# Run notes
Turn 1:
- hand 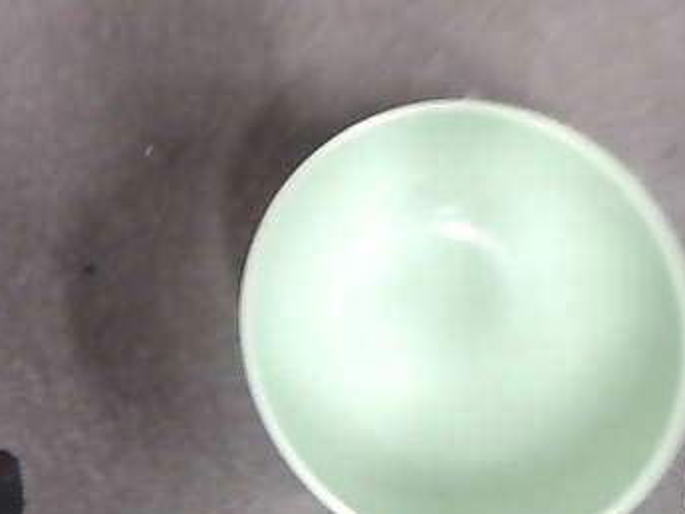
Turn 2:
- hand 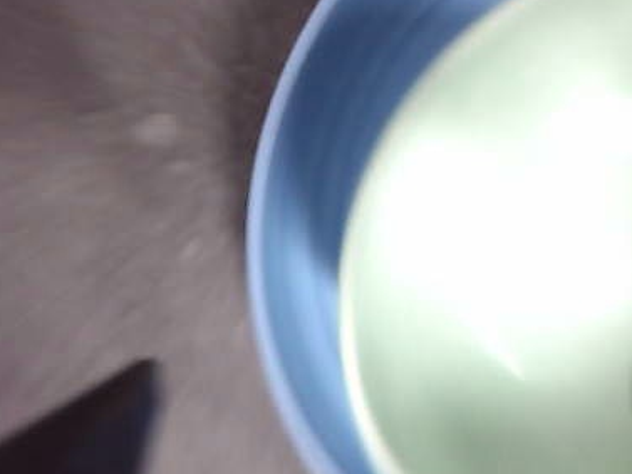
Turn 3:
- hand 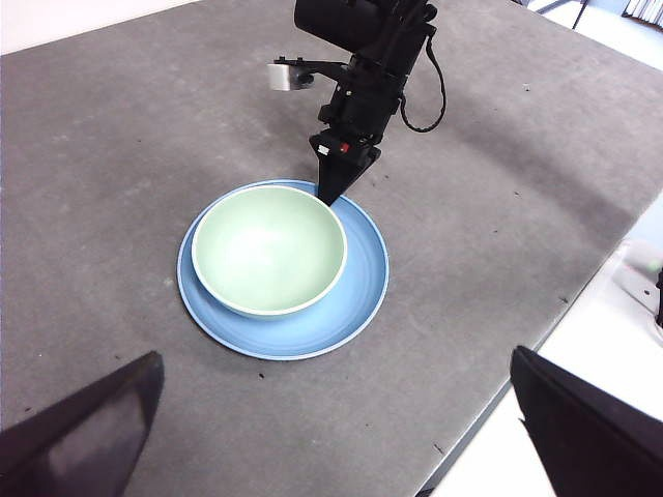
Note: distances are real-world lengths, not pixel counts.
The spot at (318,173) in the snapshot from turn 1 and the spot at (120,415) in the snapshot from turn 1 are 10.6 cm apart.
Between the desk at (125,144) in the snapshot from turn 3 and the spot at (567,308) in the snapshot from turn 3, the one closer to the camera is the spot at (567,308) in the snapshot from turn 3.
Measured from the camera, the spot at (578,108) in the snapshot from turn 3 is 74.2 cm away.
